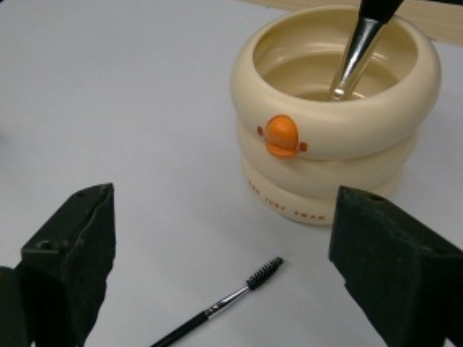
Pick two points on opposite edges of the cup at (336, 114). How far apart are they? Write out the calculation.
True span ≈ 10.2 cm
Edge pixels: (234, 66), (411, 150)
Apparent span = sqrt((411 - 234)^2 + (150 - 66)^2) = 196 px
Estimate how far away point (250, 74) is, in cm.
17.9
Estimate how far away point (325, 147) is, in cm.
16.3
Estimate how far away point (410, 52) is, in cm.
17.7
